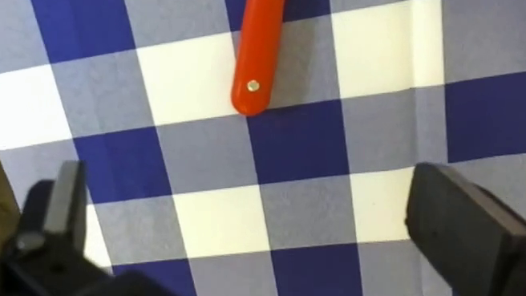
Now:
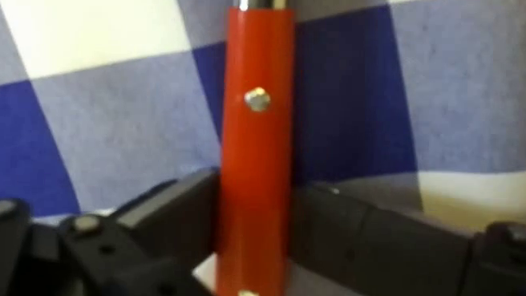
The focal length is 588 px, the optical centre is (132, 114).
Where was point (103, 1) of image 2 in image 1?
out of view
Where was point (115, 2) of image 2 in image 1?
out of view
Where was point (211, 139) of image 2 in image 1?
out of view
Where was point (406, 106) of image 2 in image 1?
out of view
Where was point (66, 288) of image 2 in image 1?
on the gripper
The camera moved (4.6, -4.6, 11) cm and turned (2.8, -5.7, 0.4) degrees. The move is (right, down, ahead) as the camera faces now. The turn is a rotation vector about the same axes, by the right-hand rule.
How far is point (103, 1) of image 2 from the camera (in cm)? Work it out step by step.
Match in image 1: out of view, so can't triangulate
Depth by eye ≈ 14.5 cm
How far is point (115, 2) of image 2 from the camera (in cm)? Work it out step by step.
Match in image 1: out of view, so can't triangulate
Depth by eye ≈ 14.4 cm
